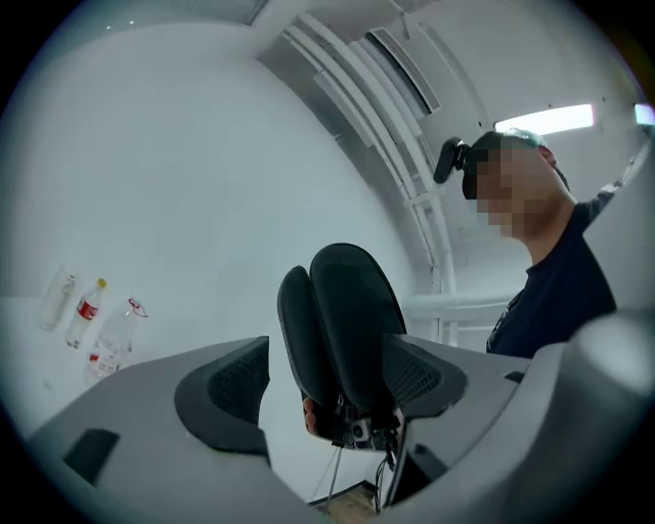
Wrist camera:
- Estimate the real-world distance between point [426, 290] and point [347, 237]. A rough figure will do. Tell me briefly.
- ~1.5 m
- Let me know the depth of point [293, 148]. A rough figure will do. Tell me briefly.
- About 0.8 m.
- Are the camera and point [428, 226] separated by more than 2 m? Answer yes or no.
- no
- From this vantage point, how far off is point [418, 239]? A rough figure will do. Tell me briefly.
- Estimated at 2.4 m.
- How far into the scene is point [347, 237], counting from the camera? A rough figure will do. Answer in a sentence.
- Point [347, 237] sits about 1.0 m away.
